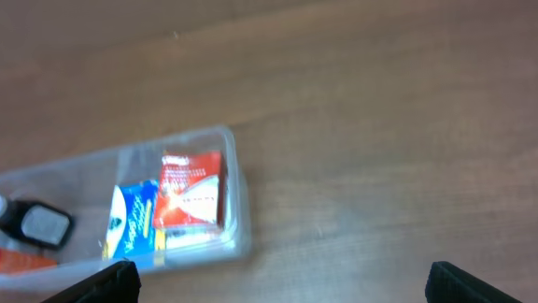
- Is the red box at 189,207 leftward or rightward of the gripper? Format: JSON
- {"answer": "left"}
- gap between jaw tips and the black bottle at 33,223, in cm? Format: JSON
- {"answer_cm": 41.0}
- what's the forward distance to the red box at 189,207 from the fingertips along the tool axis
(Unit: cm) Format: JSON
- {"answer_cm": 20.4}
